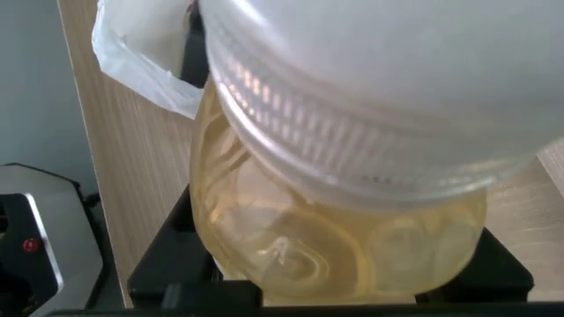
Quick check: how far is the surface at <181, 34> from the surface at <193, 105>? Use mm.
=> 161
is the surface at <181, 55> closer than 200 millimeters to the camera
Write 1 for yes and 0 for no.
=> 0
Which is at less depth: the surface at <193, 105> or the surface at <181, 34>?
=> surface at <193, 105>
